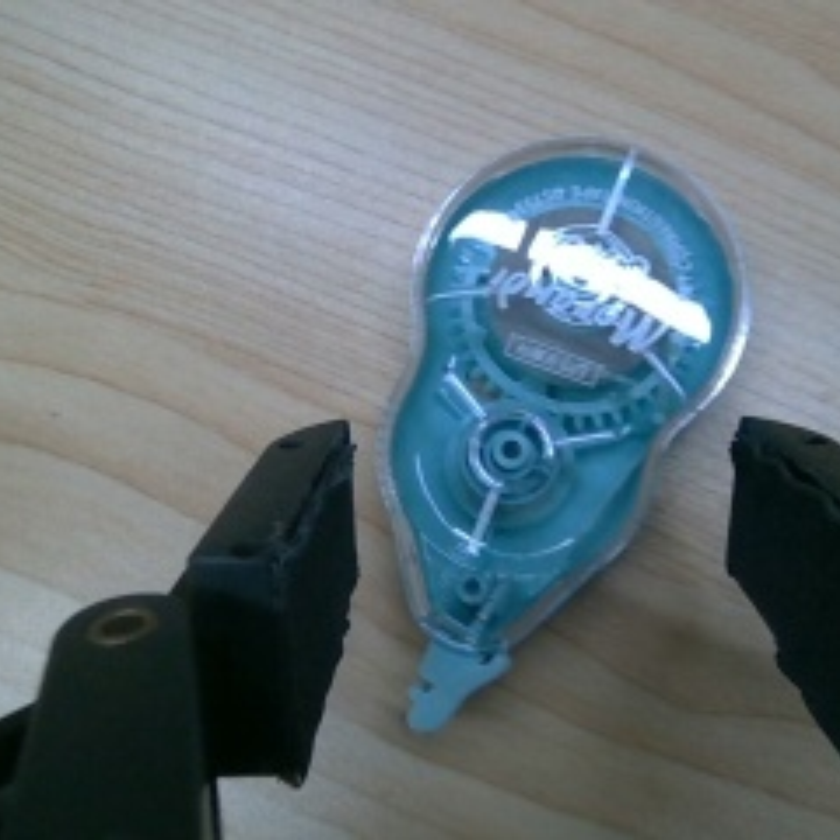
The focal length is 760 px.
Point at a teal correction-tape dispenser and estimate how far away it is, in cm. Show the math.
Location: (579, 292)
Edges: (405, 587), (662, 162)
Apparent span = √((662 - 405)² + (587 - 162)²) = 497 px
Actual span ≈ 7.7 cm
Depth = focal length × actual span / apparent span = 760 × 7.7 / 497 = 11.8 cm
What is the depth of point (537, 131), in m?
0.139
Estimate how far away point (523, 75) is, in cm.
14.2
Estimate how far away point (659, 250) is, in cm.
11.7
